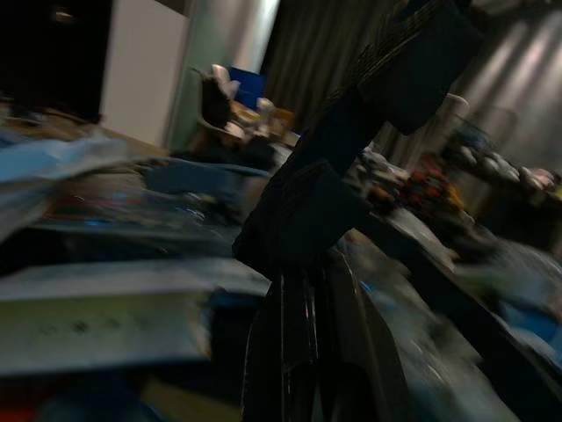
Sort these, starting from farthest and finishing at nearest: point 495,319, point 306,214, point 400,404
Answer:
point 495,319 > point 306,214 > point 400,404

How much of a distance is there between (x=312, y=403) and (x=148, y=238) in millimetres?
199

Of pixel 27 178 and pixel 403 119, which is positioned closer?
pixel 403 119

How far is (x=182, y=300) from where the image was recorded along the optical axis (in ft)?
0.665

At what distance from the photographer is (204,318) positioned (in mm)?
196

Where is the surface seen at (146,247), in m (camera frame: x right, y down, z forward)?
(-0.091, 0.026, 0.241)

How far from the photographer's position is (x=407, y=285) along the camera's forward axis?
246mm

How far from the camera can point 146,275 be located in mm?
217

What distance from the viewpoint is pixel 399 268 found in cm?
25.6

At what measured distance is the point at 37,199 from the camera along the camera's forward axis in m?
0.218

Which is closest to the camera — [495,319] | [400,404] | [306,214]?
[400,404]

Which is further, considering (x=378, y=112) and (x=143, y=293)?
(x=143, y=293)

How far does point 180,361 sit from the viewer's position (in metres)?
0.180

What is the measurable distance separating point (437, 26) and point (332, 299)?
7.8 centimetres

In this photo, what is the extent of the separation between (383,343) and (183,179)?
258 millimetres

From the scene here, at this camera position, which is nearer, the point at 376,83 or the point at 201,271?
the point at 376,83

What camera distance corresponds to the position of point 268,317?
0.078 metres

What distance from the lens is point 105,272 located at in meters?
0.216

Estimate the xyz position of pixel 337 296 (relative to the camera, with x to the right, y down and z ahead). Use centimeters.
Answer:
(1.3, 2.0, 8.1)

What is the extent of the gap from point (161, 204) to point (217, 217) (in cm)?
4.6

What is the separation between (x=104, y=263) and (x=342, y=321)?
0.200 meters

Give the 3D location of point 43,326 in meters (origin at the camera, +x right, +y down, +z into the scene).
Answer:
(-0.120, 0.060, 0.180)
